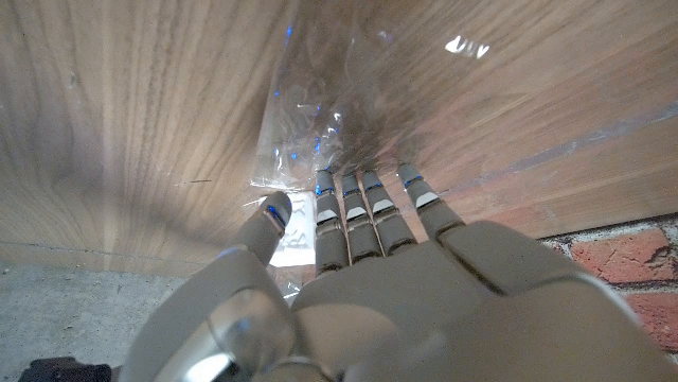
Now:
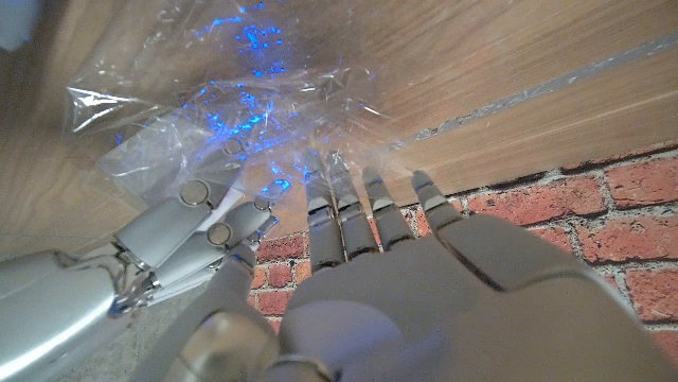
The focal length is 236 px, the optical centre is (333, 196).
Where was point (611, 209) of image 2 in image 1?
out of view
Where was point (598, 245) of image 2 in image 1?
out of view
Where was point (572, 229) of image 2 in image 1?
out of view
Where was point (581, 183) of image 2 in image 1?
out of view
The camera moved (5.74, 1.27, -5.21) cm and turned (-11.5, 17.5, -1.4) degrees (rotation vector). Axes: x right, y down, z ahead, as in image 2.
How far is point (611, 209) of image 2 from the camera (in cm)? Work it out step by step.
In image 1: out of view, so can't triangulate
Depth by eye ≈ 34.8 cm
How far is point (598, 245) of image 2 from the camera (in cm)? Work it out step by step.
In image 1: out of view, so can't triangulate
Depth by eye ≈ 34.9 cm
